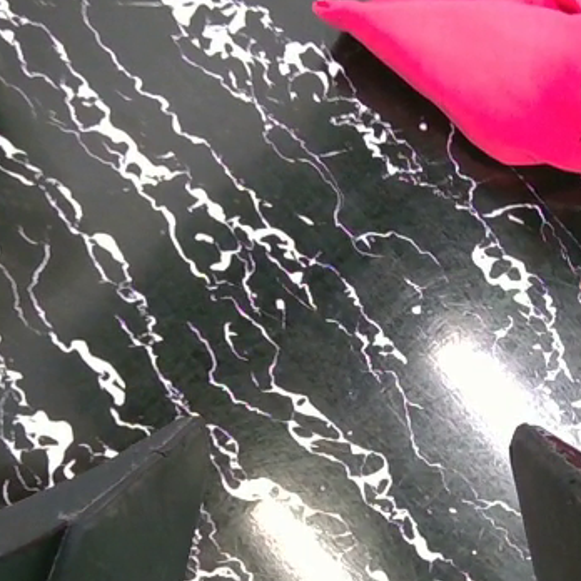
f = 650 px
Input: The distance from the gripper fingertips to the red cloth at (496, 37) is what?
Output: 32.4cm.
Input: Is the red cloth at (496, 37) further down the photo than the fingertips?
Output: No.
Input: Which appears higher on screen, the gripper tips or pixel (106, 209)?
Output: Pixel (106, 209).
